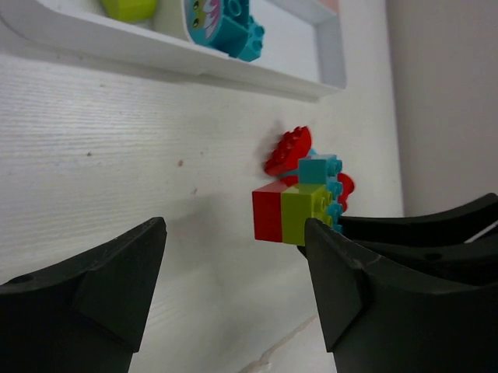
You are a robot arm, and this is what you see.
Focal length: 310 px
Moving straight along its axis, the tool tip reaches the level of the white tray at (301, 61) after 289 mm.
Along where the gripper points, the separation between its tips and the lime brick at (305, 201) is 22 mm.
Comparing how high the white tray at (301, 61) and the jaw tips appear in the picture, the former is higher.
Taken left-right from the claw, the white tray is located 72 mm to the right.
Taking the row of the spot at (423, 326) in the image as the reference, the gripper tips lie above it.
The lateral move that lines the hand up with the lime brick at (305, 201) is 37 mm to the right.
